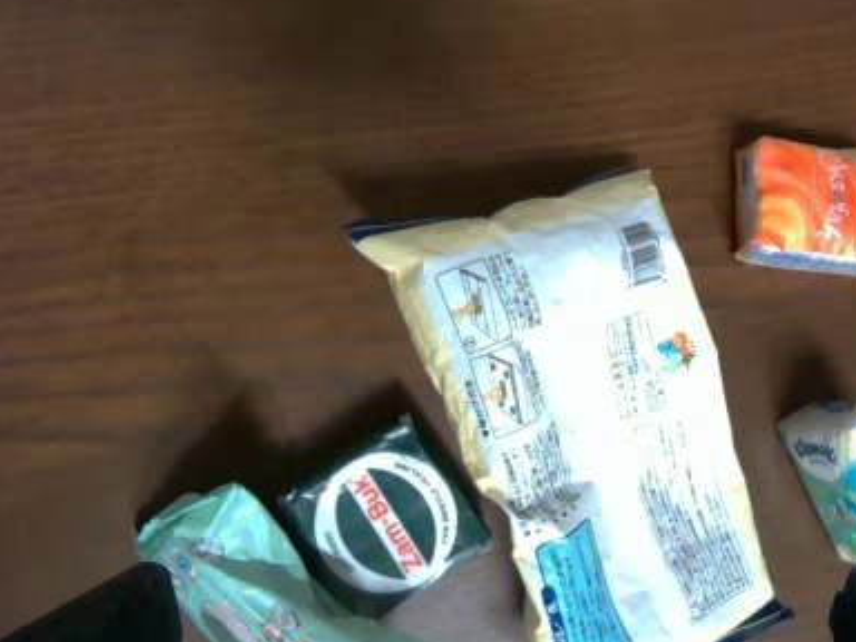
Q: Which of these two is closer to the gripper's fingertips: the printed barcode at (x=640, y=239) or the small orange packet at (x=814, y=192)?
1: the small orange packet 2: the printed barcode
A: 2
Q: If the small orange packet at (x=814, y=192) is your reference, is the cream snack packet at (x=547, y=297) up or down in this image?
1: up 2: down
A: 2
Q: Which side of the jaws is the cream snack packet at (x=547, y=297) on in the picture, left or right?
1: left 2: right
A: 2
